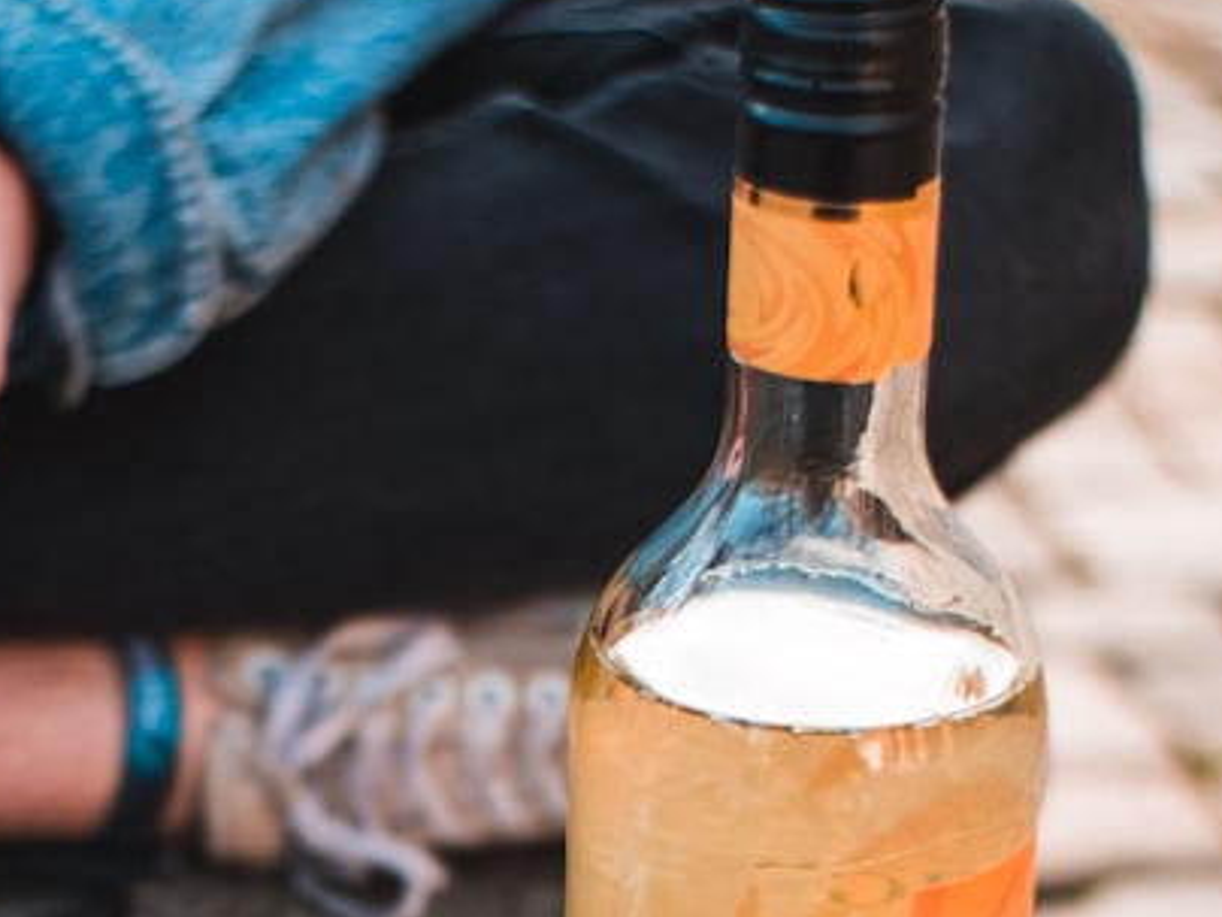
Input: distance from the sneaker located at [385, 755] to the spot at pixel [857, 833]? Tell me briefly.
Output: Estimated: 335 mm.
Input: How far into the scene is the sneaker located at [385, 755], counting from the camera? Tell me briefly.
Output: Close to 1069 mm.
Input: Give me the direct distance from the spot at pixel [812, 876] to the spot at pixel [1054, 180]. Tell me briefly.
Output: Around 371 mm.
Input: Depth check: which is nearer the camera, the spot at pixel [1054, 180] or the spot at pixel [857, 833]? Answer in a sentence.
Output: That's the spot at pixel [857, 833].
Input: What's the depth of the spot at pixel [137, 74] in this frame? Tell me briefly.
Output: Estimated at 960 mm.
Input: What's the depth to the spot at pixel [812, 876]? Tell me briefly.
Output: Approximately 743 mm.
